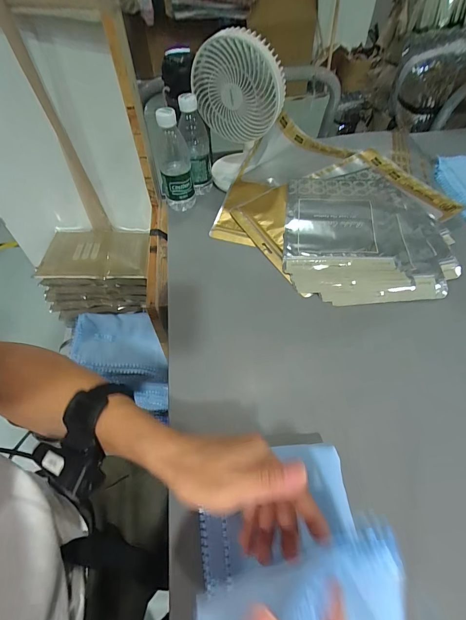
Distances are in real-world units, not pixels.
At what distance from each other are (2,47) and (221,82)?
0.335 meters

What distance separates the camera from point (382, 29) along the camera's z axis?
1.060 metres

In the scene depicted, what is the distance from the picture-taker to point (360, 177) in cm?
65.8

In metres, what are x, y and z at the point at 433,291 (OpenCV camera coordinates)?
(0.299, -0.028, 0.477)

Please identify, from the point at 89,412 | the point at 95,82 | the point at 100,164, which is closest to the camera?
the point at 89,412

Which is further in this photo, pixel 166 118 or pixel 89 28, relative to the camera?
pixel 166 118

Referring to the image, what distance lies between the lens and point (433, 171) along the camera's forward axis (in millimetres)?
676

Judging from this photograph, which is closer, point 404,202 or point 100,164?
point 404,202

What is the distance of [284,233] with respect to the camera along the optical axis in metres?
0.575

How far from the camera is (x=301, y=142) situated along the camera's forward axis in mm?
737

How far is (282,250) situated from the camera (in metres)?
0.569

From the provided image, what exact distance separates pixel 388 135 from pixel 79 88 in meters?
0.703

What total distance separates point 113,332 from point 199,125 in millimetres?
451

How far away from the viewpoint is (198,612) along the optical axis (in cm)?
21.1

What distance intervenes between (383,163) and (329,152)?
0.125m

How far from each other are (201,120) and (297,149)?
215mm

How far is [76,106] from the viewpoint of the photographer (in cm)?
55.5

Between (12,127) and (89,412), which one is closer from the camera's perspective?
(89,412)

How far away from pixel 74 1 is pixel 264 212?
397 mm

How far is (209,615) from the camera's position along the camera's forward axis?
0.686 feet

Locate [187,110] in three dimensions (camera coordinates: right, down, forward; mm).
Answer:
(-80, -356, 568)

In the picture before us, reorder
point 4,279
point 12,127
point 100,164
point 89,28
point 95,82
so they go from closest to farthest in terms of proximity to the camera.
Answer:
point 89,28
point 95,82
point 12,127
point 100,164
point 4,279

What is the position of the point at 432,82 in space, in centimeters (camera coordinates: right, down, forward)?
(48.6, -55.6, 77.9)
